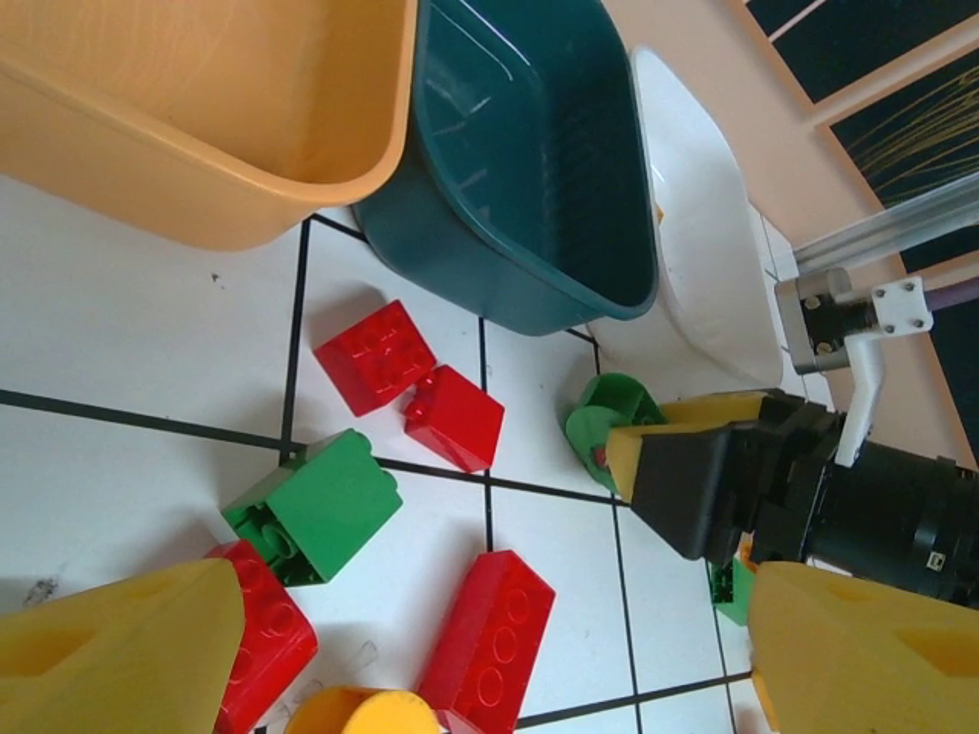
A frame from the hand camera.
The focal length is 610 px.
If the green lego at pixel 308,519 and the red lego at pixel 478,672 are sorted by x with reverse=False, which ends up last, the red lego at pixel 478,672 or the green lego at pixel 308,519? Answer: The red lego.
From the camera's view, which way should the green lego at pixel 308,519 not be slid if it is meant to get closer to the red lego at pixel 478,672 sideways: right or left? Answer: Left.
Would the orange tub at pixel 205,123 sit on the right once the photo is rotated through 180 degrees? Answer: Yes.
